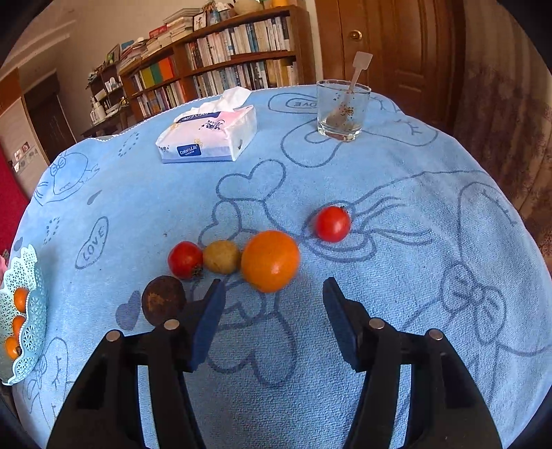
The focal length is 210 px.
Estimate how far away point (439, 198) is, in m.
0.163
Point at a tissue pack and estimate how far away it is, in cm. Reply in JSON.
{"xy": [209, 136], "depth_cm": 22.9}
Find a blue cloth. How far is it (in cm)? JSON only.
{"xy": [437, 250], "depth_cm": 13.7}
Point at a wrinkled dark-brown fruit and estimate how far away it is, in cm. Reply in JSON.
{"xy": [164, 296], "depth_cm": 12.5}
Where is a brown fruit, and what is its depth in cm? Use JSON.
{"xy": [221, 255], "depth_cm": 14.5}
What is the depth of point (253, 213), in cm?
19.0
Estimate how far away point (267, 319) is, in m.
0.130
